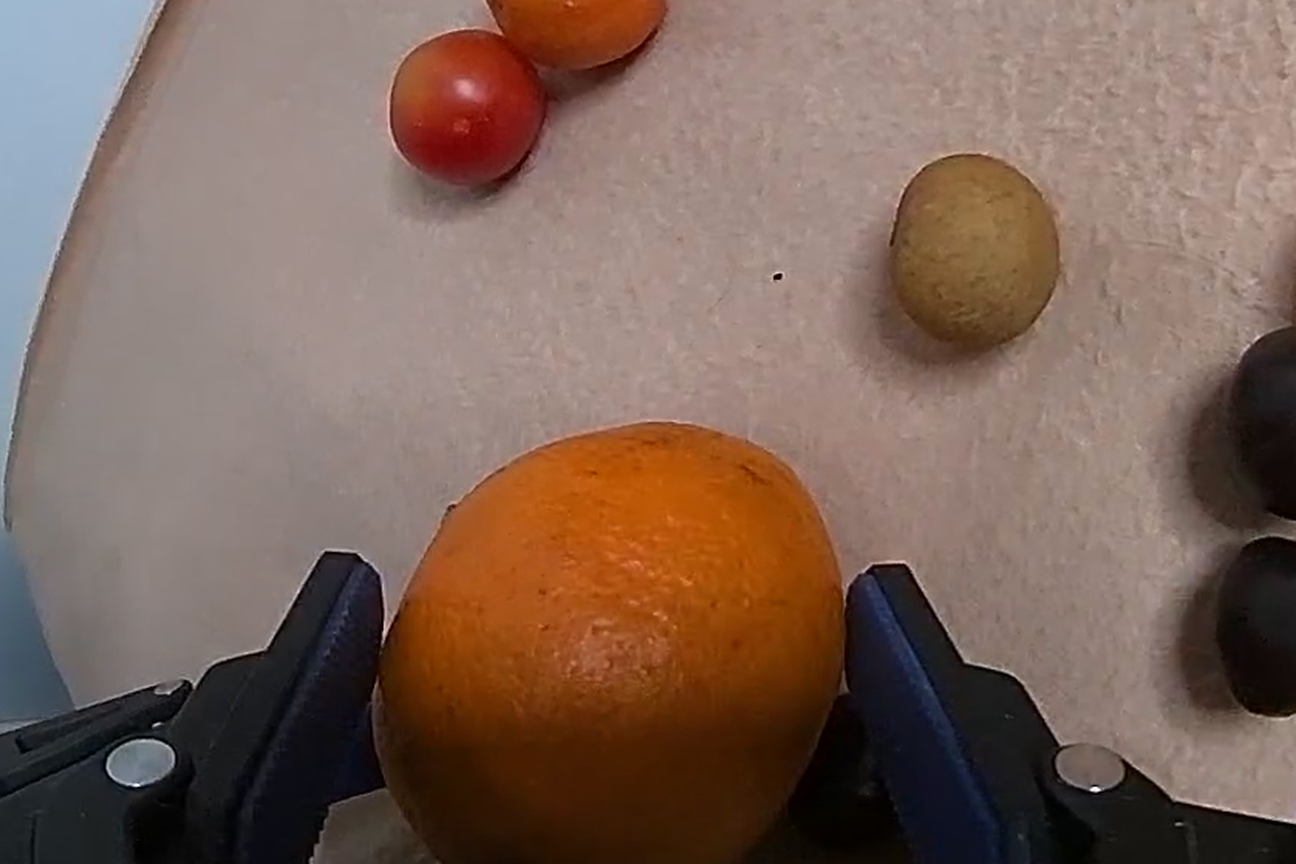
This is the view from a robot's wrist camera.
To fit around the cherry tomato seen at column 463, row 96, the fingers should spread 3.1 cm.
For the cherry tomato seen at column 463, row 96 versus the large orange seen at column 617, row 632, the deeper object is the cherry tomato.
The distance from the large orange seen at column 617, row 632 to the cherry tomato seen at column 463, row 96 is 10.8 cm.
